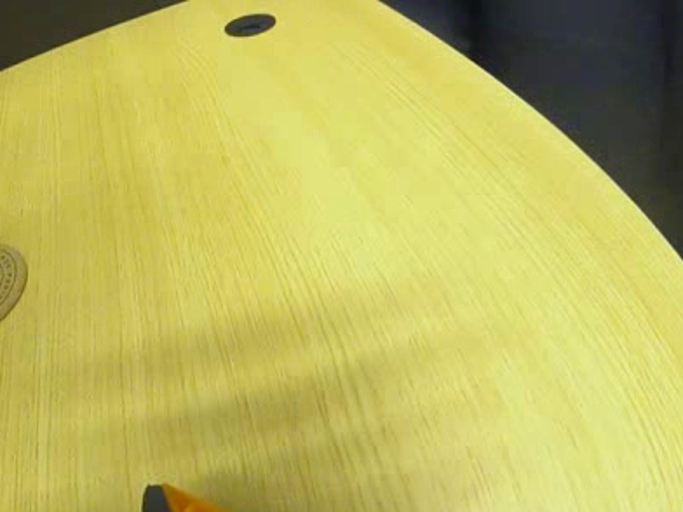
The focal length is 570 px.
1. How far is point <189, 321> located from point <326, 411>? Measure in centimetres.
Roughly 9.6 centimetres in a straight line.
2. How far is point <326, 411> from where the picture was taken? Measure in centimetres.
Its depth is about 24.6 centimetres.
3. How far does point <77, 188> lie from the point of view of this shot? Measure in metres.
0.383 metres from the camera.
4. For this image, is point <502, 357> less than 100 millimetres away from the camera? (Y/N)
N.
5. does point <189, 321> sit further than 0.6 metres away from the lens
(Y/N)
N.
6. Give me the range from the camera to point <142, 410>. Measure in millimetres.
Roughly 252 millimetres from the viewpoint.
